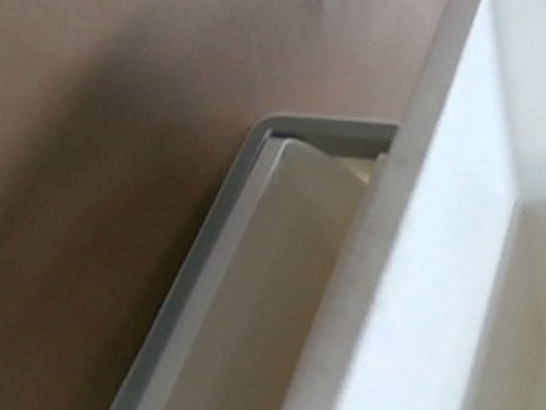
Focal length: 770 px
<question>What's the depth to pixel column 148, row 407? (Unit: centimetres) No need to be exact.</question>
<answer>36cm</answer>
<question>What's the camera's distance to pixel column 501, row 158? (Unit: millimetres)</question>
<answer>294mm</answer>
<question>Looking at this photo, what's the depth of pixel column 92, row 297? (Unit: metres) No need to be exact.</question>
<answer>0.34m</answer>
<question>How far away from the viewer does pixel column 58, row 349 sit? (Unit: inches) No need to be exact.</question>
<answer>13in</answer>
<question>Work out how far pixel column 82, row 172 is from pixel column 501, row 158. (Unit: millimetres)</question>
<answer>167mm</answer>
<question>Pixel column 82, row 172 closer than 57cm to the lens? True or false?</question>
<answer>True</answer>
